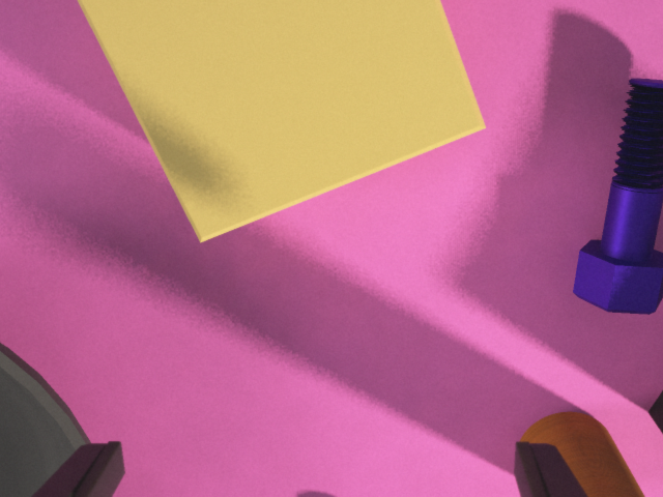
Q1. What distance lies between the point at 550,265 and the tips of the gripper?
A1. From the fingertips, the distance to the point at 550,265 comes to 0.090 m.

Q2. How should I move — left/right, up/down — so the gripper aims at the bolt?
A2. In its own frame, the gripper should go toward the bolt by 0.065 m to the right and 0.024 m up.

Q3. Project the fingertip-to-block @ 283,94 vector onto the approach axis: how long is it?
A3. The approach-axis offset between the TCP and the block @ 283,94 is 0.033 m.

